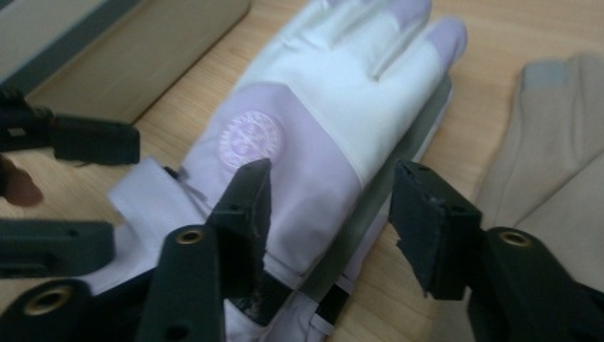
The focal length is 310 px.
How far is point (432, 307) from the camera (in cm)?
14.8
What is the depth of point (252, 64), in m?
0.165
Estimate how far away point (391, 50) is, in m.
0.147
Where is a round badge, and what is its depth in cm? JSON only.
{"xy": [250, 143], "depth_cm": 13.1}
